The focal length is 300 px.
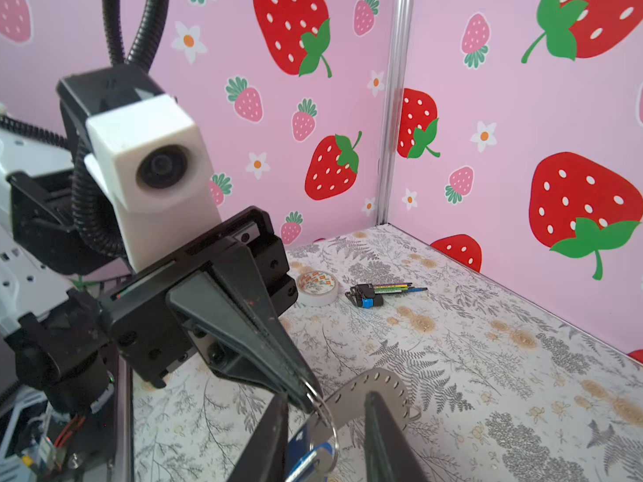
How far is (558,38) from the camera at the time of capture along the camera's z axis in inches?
20.28

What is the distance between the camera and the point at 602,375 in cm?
45.0

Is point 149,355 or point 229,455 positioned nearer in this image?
point 149,355

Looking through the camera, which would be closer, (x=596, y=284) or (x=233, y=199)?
(x=596, y=284)

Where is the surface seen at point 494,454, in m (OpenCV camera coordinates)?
(0.210, 0.241, 0.352)

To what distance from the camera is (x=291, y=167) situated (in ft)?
2.550

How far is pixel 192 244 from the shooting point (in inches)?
6.61

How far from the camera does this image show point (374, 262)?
0.735m

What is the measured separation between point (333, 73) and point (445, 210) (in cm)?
43.8

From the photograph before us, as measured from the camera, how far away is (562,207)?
0.556m

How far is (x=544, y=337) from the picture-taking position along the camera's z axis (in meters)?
0.517

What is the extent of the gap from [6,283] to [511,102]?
0.833m

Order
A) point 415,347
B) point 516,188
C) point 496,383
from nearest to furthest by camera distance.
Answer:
1. point 496,383
2. point 415,347
3. point 516,188

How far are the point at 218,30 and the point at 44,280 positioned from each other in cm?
51.6

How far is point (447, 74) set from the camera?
71.1cm

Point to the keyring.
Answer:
(329, 417)

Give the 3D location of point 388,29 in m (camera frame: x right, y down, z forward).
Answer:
(0.176, -0.521, 0.777)

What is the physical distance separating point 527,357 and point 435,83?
0.613 m
